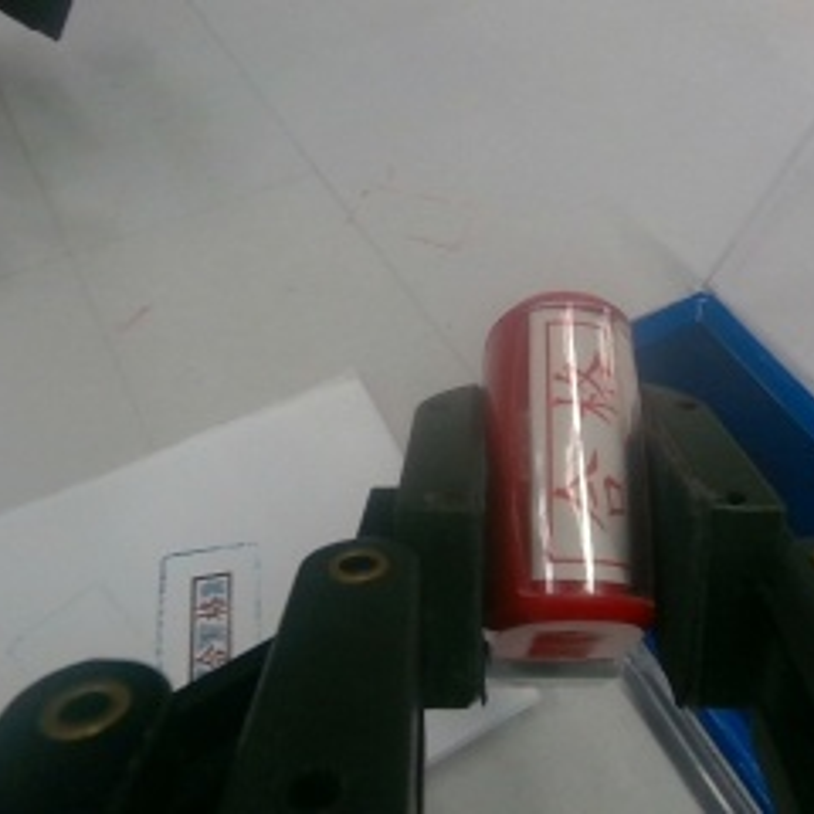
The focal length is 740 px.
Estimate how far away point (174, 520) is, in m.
0.191
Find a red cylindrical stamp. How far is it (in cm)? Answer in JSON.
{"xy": [568, 574], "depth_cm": 8.3}
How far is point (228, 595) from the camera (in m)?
0.180
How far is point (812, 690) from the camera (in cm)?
6.1
